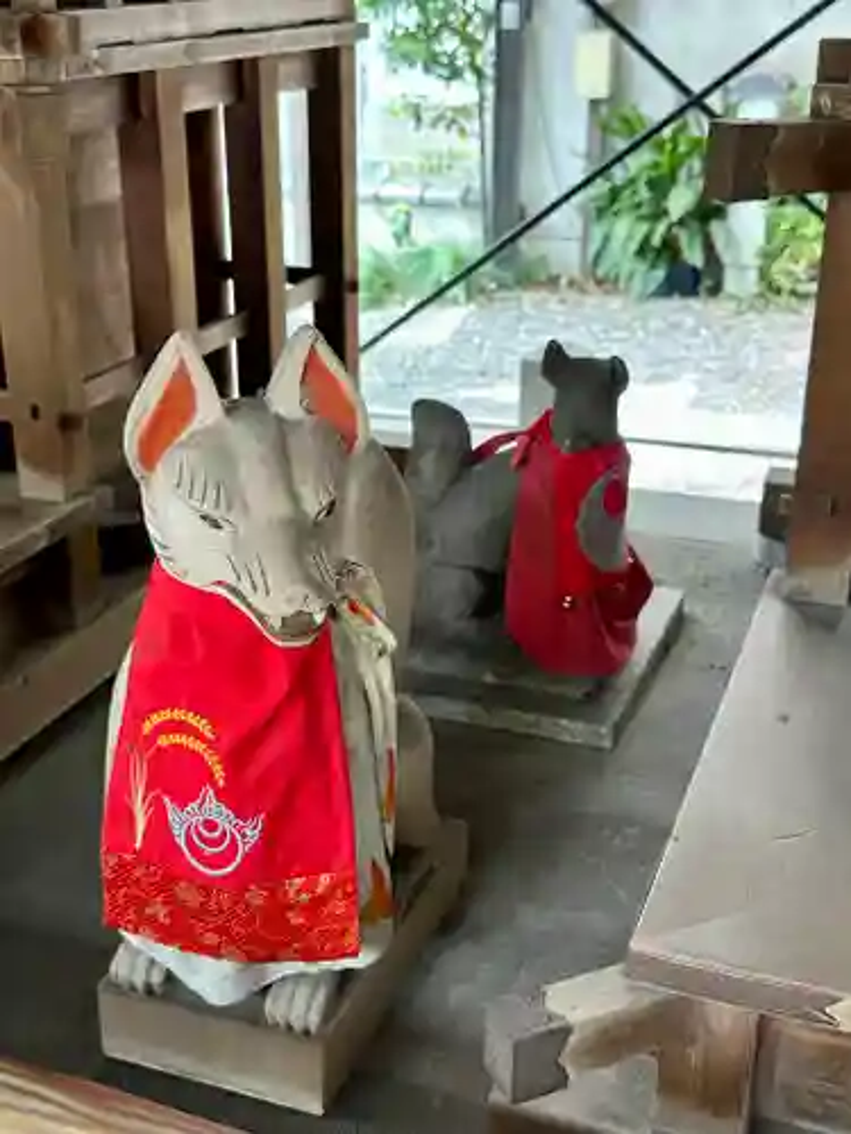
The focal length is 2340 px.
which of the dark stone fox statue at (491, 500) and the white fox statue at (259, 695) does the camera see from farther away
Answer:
dark stone fox statue
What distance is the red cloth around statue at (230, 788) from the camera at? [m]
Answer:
1.51
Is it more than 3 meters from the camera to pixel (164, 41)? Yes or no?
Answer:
no
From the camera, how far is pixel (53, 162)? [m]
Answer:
1.94
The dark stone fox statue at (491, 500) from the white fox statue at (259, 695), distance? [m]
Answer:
0.59
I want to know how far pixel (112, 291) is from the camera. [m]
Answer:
2.20
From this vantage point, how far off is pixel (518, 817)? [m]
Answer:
1.89
